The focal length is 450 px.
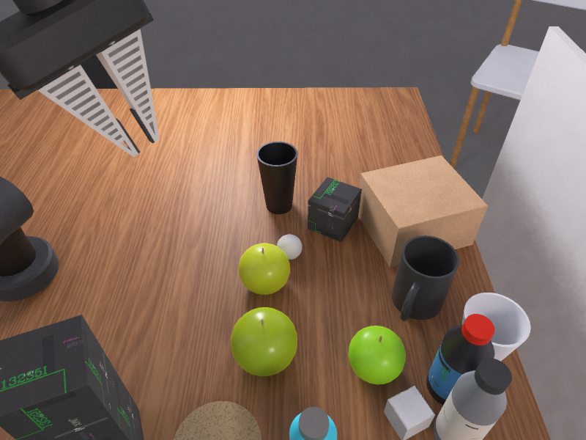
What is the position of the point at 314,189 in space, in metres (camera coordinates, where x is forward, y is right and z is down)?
(0.837, 0.040, -0.056)

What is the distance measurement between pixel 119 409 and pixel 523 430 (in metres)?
0.454

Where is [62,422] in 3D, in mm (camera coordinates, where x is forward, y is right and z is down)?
(382, -194, 170)

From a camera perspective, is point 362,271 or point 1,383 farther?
point 362,271

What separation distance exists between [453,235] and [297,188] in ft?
0.942

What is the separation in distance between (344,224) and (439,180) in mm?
166

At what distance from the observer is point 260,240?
2.457 ft

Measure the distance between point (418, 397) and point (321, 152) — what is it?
52.9 cm

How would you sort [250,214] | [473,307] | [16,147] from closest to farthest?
[473,307] < [250,214] < [16,147]

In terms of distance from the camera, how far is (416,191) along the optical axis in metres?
0.698

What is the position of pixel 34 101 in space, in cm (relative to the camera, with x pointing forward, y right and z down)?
(106.4, -60.7, -27.7)

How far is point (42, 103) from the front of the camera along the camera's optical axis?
1.059 m

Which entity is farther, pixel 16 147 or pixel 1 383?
pixel 16 147

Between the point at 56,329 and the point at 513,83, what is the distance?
74.33 inches

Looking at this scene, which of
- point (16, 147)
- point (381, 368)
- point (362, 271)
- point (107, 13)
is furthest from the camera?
point (16, 147)

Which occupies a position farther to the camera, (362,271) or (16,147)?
(16,147)

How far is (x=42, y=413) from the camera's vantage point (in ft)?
1.189

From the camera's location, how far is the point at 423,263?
0.660 meters

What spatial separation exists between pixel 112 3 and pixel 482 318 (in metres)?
0.443

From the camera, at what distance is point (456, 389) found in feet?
1.501

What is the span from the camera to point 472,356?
47.9 centimetres

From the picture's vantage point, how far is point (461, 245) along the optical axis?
0.728 m

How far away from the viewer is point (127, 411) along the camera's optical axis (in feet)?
1.570
